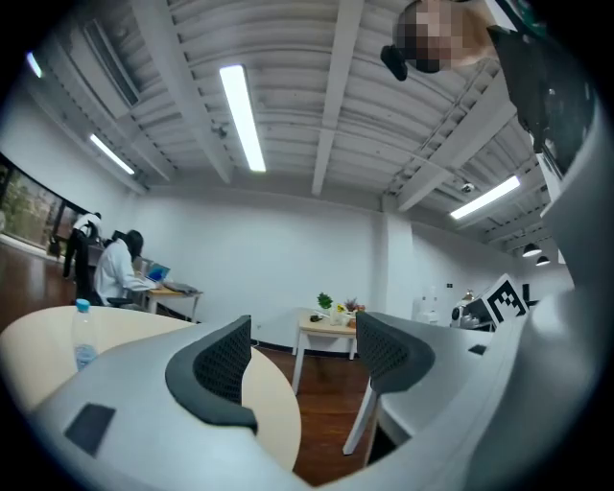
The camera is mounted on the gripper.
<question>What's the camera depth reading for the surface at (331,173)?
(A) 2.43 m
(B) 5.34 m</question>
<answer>A</answer>
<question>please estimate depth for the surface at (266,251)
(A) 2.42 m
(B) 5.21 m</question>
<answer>A</answer>
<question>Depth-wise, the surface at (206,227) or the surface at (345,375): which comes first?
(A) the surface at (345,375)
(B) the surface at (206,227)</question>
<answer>A</answer>
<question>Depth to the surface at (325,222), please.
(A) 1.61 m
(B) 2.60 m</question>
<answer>B</answer>
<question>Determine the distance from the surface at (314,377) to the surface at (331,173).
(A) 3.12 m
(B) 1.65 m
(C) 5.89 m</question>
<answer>A</answer>
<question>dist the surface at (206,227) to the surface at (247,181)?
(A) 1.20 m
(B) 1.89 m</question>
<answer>A</answer>
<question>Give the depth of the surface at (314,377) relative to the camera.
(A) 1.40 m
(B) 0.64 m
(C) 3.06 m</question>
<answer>A</answer>
